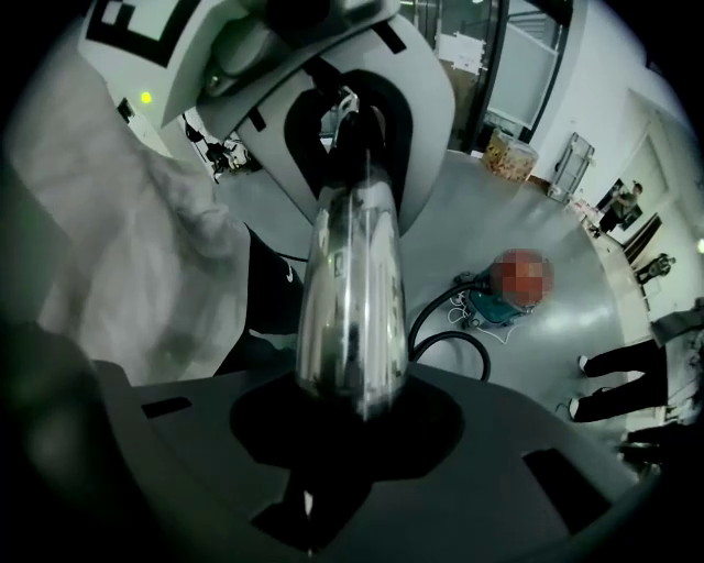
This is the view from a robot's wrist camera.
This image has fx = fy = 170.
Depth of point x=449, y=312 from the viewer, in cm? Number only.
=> 88.4
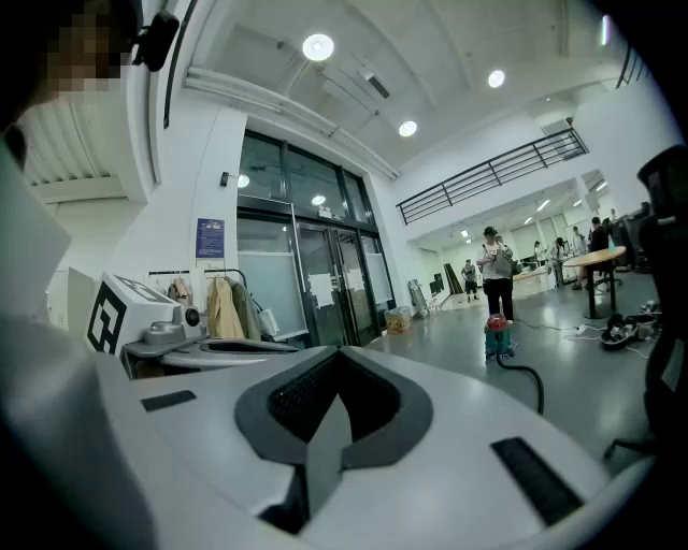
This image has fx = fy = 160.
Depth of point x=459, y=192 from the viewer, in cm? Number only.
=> 381.8
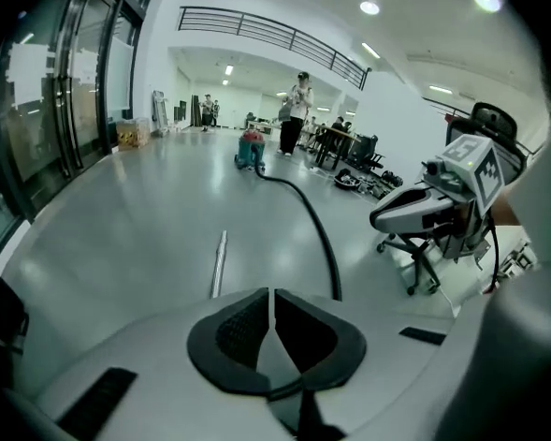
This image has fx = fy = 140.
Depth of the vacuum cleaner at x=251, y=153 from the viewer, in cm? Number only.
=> 154.2
